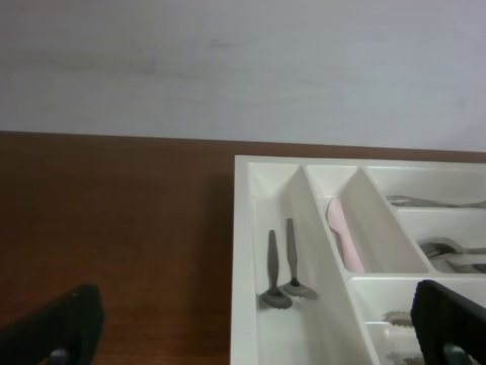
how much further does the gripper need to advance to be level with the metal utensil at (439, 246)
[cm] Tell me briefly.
Roughly 22.7 cm.
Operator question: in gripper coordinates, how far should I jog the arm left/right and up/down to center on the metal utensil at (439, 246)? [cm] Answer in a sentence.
It's 20.2 cm to the right and 15.3 cm down in the gripper's frame.
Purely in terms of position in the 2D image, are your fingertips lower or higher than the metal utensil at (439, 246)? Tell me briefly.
The fingertips are lower in the 2D image.
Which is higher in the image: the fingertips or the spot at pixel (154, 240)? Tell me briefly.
In the image, the spot at pixel (154, 240) appears higher than the fingertips.
